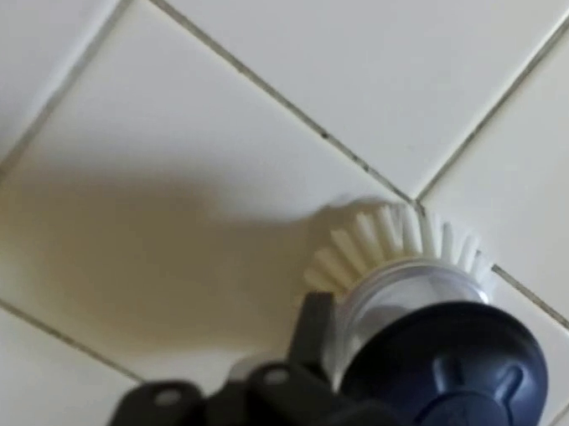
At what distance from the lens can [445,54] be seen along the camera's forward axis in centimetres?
20.2

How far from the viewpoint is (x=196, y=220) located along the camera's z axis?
8.59 inches

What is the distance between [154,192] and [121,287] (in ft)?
0.12

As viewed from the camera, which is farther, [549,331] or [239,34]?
[549,331]

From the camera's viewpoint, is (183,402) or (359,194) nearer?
(183,402)

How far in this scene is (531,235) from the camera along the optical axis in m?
0.22

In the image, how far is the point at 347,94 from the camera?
0.676 ft

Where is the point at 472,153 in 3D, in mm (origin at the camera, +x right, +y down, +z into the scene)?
(66, -21, 212)

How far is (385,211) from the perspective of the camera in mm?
213

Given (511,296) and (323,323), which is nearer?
(323,323)

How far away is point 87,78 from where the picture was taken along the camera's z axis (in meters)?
0.20

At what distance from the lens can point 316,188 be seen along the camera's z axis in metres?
0.21

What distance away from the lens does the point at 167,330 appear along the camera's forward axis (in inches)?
9.05

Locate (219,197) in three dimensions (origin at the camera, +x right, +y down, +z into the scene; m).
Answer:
(-0.021, -0.005, 0.216)

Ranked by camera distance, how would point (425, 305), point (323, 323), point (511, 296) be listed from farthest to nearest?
point (511, 296) > point (425, 305) > point (323, 323)

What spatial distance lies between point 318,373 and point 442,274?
8.9 cm

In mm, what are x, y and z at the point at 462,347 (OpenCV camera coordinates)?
(48, 37, 160)

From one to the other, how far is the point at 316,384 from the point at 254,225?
111mm

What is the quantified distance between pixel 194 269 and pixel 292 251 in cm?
3.4

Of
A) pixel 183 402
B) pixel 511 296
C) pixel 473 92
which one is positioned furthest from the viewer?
pixel 511 296

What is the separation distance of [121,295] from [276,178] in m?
0.07

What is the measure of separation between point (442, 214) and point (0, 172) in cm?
14.6

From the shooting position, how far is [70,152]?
211mm
